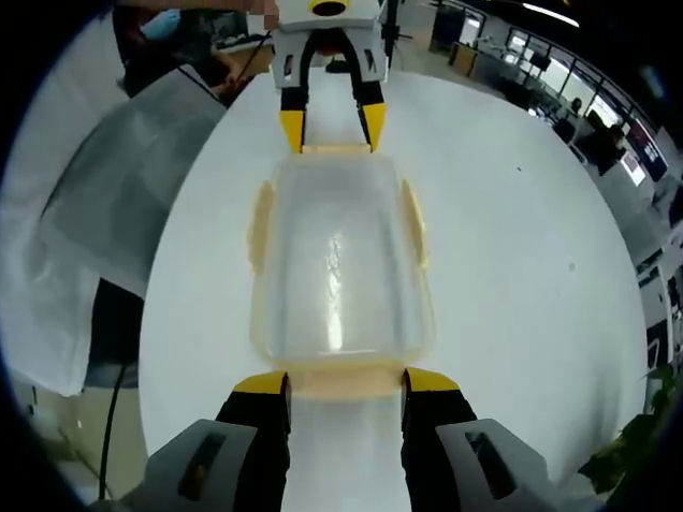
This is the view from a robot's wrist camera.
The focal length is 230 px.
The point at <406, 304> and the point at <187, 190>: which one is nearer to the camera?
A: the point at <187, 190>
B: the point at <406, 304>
B
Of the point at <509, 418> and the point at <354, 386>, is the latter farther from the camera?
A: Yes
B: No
B
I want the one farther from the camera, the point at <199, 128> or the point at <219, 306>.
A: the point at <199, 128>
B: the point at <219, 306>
A
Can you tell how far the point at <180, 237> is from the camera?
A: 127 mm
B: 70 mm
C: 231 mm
C
